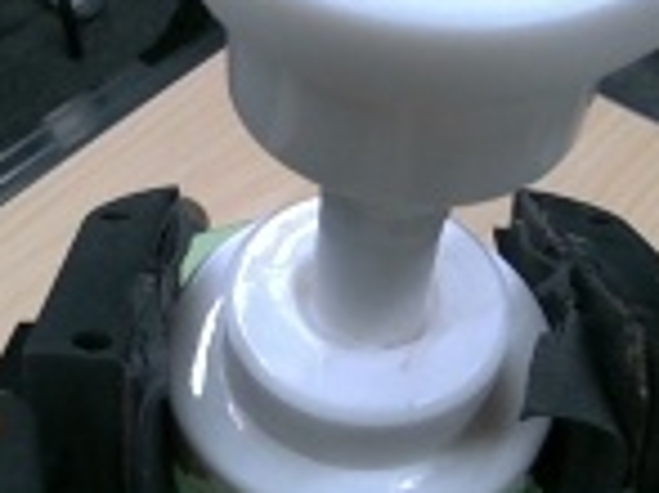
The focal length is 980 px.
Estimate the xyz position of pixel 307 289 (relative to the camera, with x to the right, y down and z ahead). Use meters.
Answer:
(-0.002, 0.004, 0.085)

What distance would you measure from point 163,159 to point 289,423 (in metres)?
0.512

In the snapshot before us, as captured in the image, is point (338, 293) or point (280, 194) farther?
point (280, 194)

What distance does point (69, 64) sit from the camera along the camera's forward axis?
1587 millimetres

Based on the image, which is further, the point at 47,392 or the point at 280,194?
the point at 280,194

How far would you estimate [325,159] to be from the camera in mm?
65

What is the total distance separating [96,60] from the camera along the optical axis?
5.228ft

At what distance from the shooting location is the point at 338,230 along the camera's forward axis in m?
0.075

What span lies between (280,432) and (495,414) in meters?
0.019

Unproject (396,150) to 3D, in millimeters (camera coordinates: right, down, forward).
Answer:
(4, -6, 62)

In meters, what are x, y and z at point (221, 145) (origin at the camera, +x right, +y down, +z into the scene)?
(-0.066, -0.062, 0.588)

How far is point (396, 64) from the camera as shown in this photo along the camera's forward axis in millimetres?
55

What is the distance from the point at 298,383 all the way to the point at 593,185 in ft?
1.685

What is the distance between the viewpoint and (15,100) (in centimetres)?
153.4

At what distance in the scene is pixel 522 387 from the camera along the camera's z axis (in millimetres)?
90

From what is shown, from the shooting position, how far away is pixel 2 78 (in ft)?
5.131

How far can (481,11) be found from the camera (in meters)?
0.054

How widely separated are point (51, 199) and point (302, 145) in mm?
523

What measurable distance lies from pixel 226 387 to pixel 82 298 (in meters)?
0.016

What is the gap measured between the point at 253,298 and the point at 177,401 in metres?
0.012
